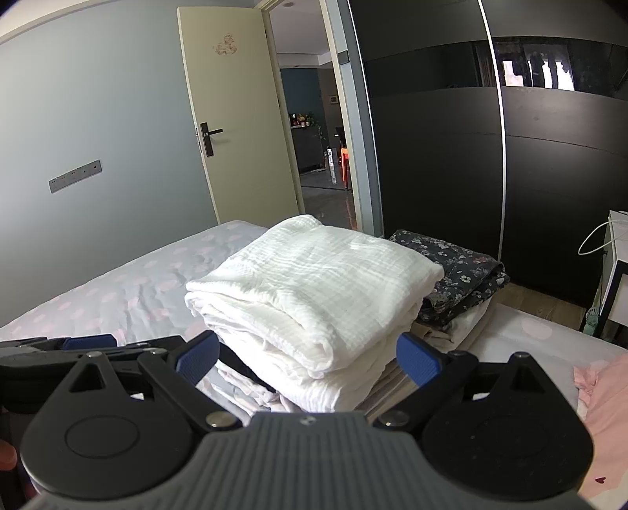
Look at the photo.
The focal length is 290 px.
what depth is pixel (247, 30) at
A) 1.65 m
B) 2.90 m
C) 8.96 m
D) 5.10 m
A
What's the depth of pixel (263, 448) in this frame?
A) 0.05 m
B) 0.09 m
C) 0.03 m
A
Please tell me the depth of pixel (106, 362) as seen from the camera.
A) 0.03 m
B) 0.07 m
B
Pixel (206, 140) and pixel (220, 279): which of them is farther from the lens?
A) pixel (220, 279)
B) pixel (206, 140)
B
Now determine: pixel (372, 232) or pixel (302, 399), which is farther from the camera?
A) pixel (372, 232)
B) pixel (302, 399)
A
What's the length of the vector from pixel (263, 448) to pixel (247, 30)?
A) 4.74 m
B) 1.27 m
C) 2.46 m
C
